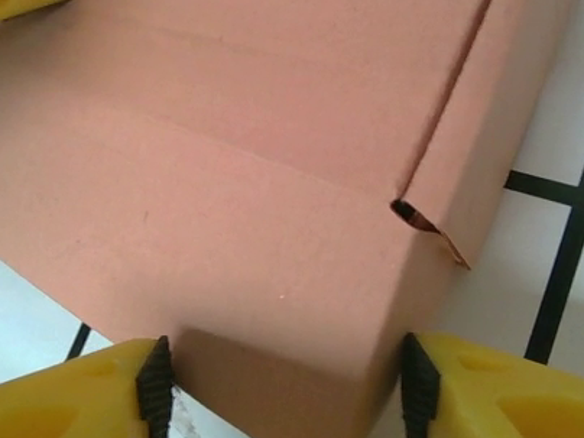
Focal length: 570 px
Along the line the hand is pointing, how far ahead of the fingertips does the box at 275,20 lie?
3.3cm.
Which way, and how far, should the hand shift sideways to be centered on the box at 275,20?
0.2cm left.
